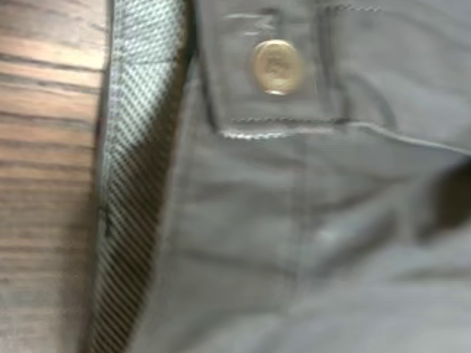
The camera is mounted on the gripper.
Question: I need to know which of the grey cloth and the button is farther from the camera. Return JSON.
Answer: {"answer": "grey cloth"}

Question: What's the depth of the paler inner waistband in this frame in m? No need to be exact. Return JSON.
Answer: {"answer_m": 0.14}

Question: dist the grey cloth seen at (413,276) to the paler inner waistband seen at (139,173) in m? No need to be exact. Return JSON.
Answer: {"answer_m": 0.12}

